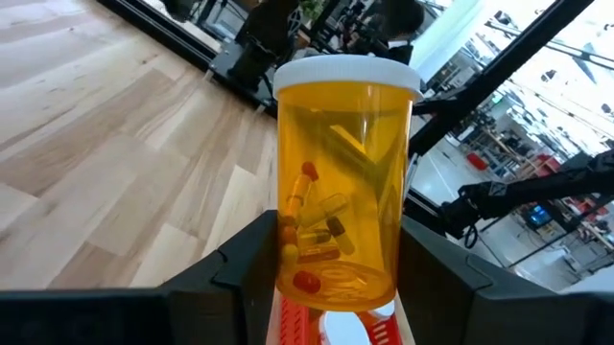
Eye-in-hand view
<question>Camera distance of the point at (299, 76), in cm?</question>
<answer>8.6</answer>
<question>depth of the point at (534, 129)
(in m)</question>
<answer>4.233</answer>
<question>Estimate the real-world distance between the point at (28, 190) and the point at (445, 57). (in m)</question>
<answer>4.522</answer>
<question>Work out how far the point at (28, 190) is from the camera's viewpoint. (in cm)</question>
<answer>23.3</answer>
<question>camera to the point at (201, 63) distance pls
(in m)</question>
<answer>0.552</answer>
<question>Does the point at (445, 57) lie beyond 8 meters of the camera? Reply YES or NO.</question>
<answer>NO</answer>
